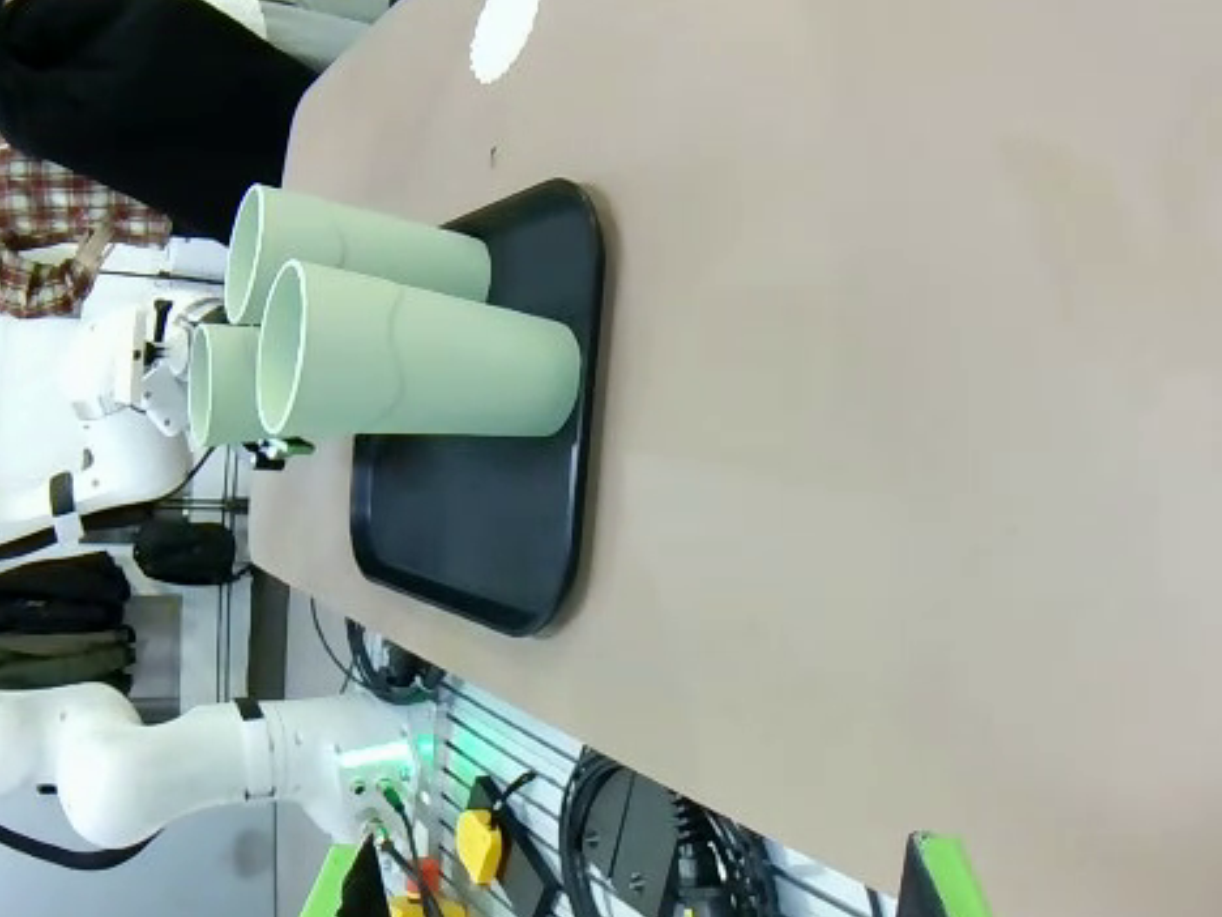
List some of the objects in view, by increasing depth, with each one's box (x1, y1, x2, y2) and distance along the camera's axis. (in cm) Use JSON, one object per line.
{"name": "light green cup", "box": [256, 261, 580, 439], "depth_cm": 41.4}
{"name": "light green cup", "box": [225, 185, 491, 324], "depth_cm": 48.2}
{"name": "light green cup", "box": [188, 324, 266, 447], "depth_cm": 59.4}
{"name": "black tray", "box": [350, 180, 606, 637], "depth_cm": 59.6}
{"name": "yellow plastic part", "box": [457, 810, 504, 886], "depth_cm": 85.3}

